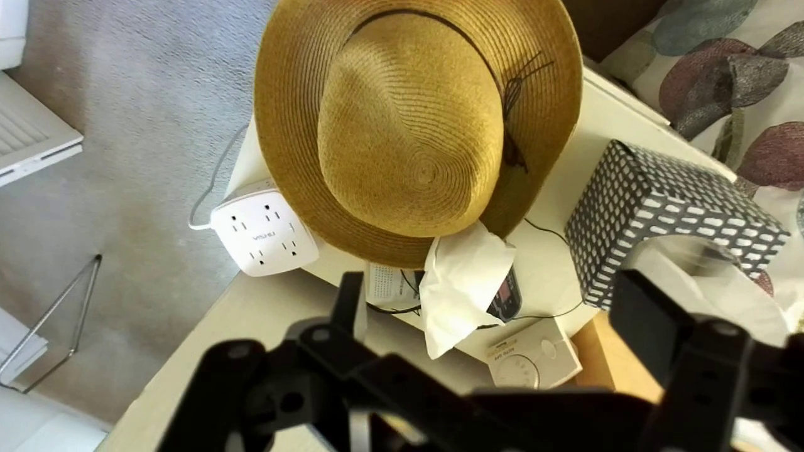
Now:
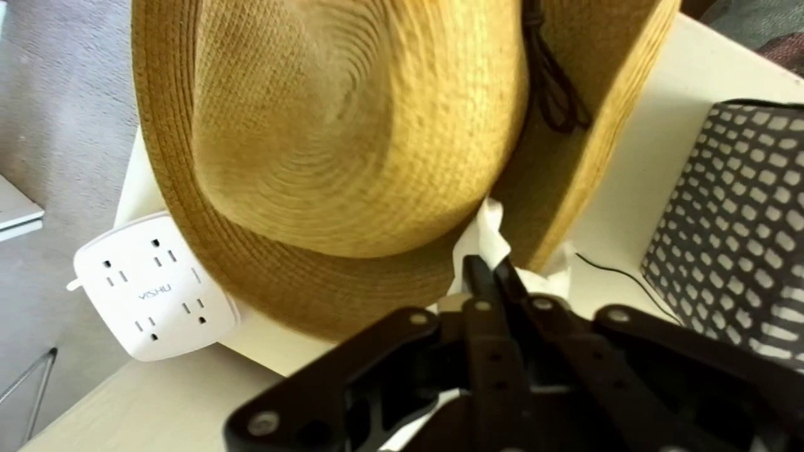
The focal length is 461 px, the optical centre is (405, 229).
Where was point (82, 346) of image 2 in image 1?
[124, 253]
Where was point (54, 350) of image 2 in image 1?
[99, 256]
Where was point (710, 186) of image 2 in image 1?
[598, 192]
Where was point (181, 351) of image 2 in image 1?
[277, 271]
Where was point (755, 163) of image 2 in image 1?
[615, 188]
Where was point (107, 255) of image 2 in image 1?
[234, 213]
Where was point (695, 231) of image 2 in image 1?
[588, 217]
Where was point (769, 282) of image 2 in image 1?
[603, 253]
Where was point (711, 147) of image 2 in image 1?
[603, 168]
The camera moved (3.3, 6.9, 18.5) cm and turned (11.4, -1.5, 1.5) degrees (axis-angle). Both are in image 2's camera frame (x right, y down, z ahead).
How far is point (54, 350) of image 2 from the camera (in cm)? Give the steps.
In image 1: (99, 256)
Lens distortion: small
Without the rotation = (99, 256) rotated by (-11.4, 1.5, -1.5) degrees = (108, 357)
Parallax in x = 108 - 54 = 54 px
Pixels from centre = 108 - 405 = -297 px
Depth = (focal length × move right - pixels from centre × move ahead) / parallax = (461 × 3.3 - (-297) × 18.5) / 54 = (1521.3 - (-5494.5)) / 54 = 7015.8 / 54 = 129.9 cm
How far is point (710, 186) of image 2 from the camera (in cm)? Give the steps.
In image 1: (598, 192)
Lens distortion: small
Without the rotation = (598, 192) rotated by (-11.4, 1.5, -1.5) degrees = (613, 279)
Parallax in x = 613 - 710 = -97 px
Pixels from centre = 613 - 405 = 208 px
Depth = (focal length × move right - pixels from centre × move ahead) / parallax = (461 × 3.3 - 208 × 18.5) / (-97) = (1521.3 - 3848) / (-97) = -2326.7 / (-97) = 24.0 cm
